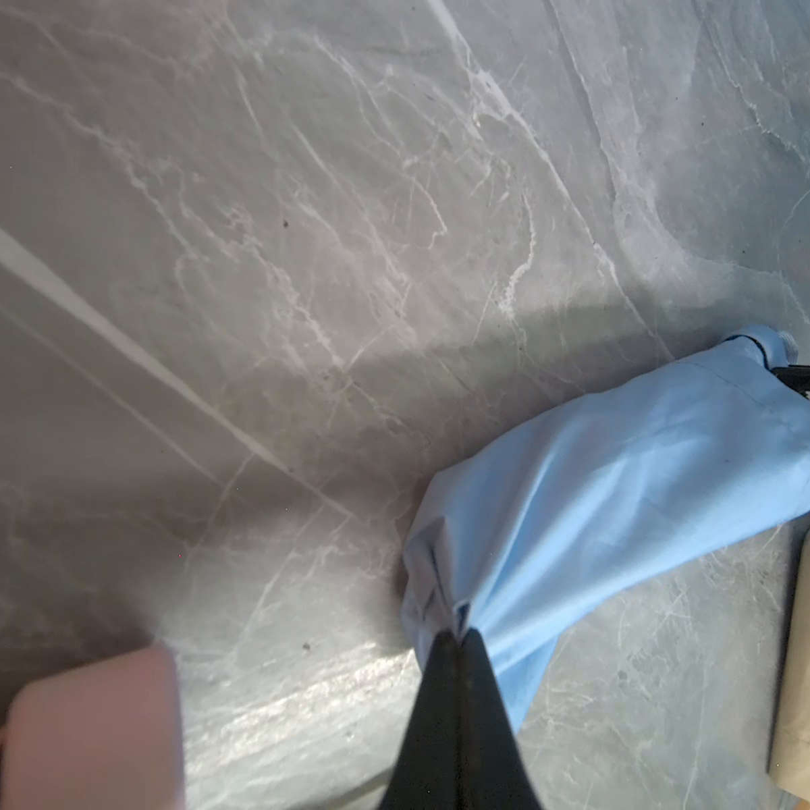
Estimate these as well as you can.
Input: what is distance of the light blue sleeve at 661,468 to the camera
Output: That's 14.5 cm.
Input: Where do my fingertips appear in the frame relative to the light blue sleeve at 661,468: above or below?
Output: In the frame, the fingertips are below the light blue sleeve at 661,468.
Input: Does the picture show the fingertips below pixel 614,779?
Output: No.
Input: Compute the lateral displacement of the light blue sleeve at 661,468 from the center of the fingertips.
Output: Should be 6.4 cm to the right.
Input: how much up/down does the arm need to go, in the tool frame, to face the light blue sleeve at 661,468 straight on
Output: Nudge it 0.4 cm up.
